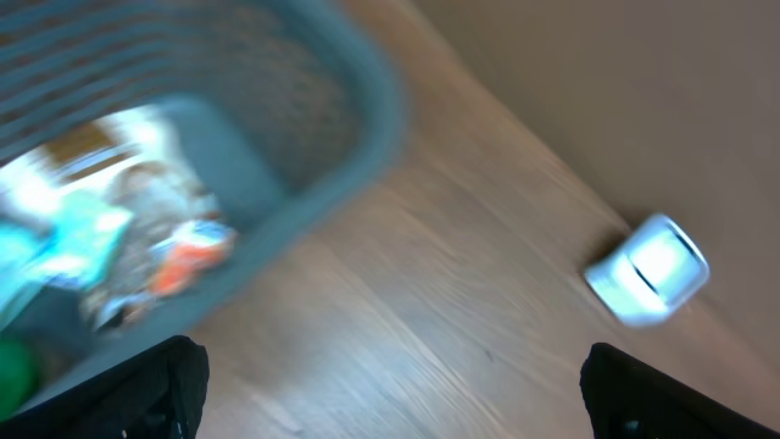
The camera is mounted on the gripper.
Up or down in image to aim the jaws at the grey slatted plastic basket seen at (269, 81)	up
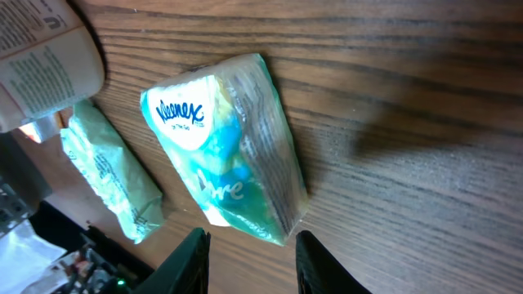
Up or down in image to aim the jaws at the bottle seen at (51, 64)	up
